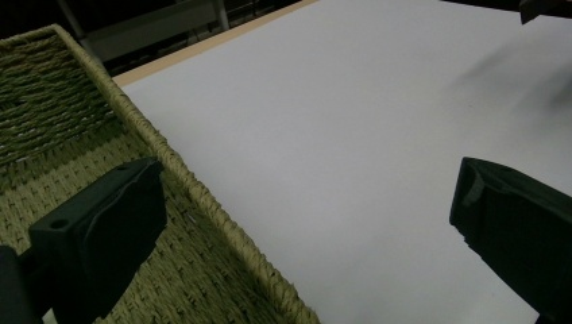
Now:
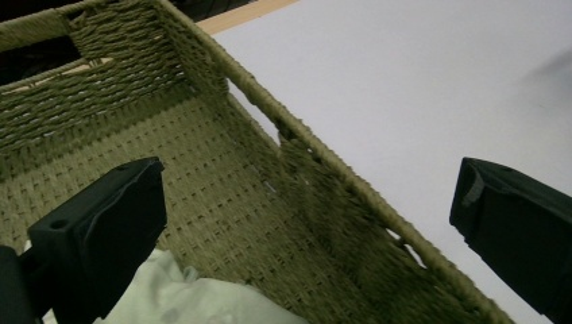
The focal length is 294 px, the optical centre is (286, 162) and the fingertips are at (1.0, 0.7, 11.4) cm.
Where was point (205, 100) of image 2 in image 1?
[134, 136]
